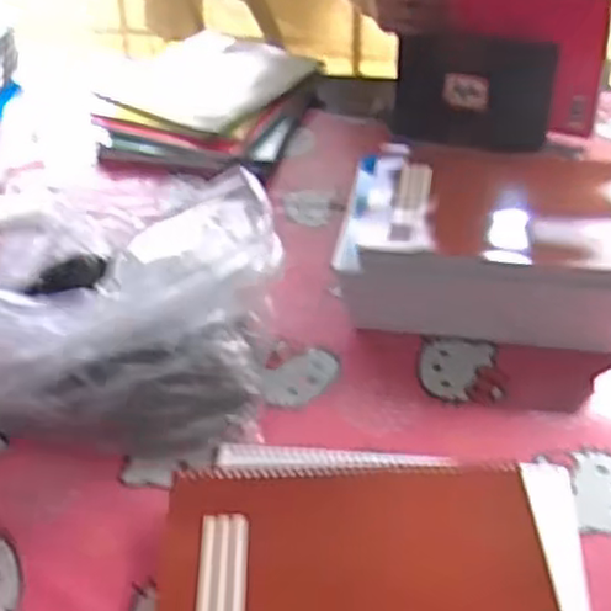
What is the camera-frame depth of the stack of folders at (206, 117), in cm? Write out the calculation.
Opposite edges: (91, 78), (307, 111)
Actual size across the line of sight ≈ 28.5 cm
Size in the image = sqrt((307 - 91)^2 + (111 - 78)^2) = 219 px
Focal length ≈ 880 px
Distance = focal length * actual size / size in the image = 880 * 28.5 / 219 = 114.5 cm
